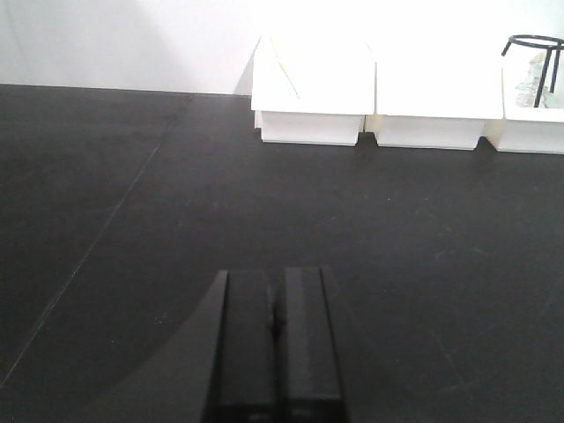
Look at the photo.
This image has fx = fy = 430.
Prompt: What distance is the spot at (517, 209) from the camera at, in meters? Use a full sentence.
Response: The camera sees the spot at (517, 209) at a depth of 0.464 m.

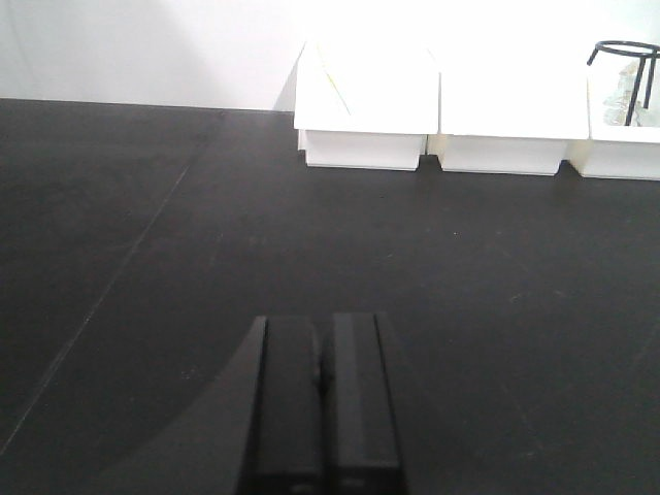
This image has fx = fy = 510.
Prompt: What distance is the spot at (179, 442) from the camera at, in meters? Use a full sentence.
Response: The camera sees the spot at (179, 442) at a depth of 0.071 m.

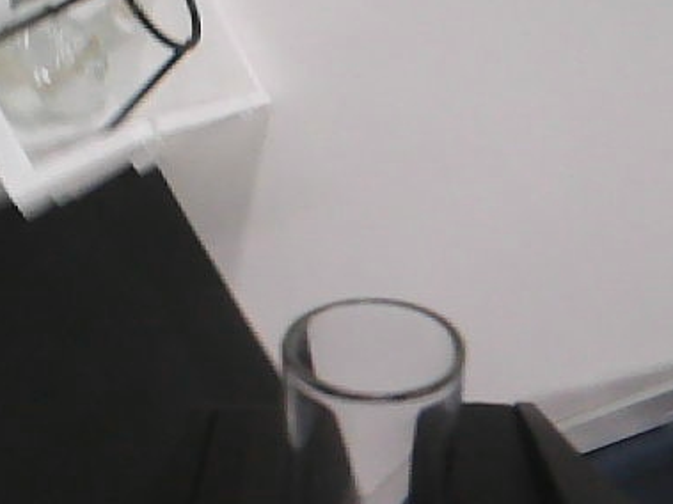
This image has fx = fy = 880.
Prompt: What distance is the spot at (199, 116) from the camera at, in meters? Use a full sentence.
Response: The camera sees the spot at (199, 116) at a depth of 0.611 m.

